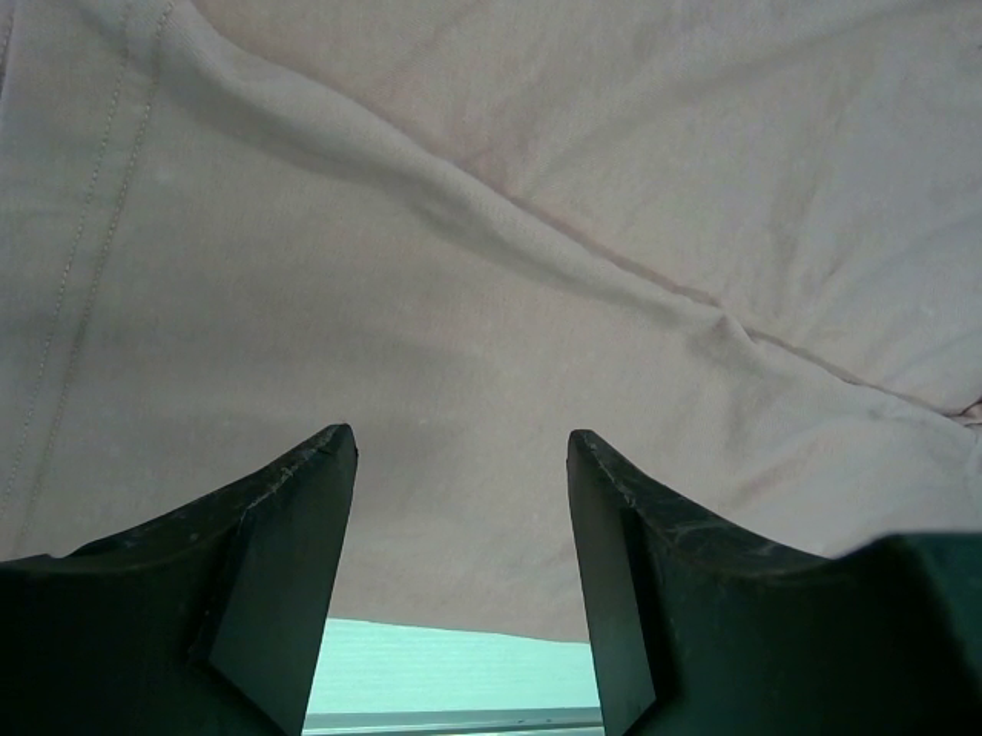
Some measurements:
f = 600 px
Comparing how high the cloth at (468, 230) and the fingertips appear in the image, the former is higher.
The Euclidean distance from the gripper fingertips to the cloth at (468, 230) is 6.6 cm.
